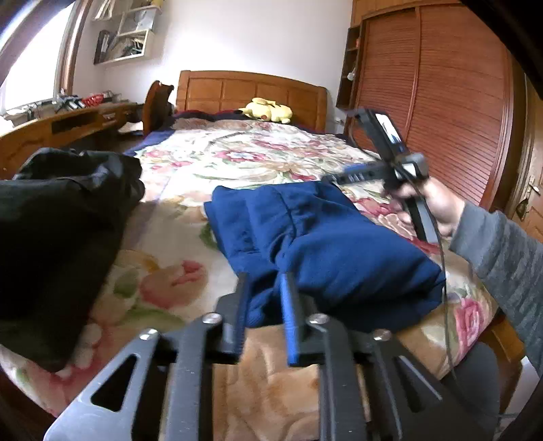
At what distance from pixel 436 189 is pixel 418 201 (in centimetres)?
3.8

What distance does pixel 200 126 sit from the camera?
1277 mm

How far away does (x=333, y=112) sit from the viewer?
188.8 cm

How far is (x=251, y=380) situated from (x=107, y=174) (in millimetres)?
253

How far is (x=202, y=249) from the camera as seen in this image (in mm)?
271

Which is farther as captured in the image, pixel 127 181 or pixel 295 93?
pixel 295 93

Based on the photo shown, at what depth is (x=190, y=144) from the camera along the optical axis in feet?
2.684

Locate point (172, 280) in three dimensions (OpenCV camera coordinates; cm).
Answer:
(-10.3, 5.9, 20.9)

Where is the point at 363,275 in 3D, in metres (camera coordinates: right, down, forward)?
(0.070, 0.035, 0.136)

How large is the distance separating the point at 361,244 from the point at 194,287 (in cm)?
16.7

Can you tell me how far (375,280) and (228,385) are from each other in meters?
0.133

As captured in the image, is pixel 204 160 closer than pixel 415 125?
Yes

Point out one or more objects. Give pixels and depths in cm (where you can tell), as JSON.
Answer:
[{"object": "floral blanket", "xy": [238, 153], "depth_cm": 74.2}, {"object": "folded blue garment", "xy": [322, 243], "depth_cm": 15.3}, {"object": "black garment", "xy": [58, 217]}]

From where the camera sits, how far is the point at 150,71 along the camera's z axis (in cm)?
128.2

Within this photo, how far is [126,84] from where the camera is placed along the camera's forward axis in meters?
1.273

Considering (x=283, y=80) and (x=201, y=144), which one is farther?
(x=283, y=80)

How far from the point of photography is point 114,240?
217 mm

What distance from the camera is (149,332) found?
0.066 metres
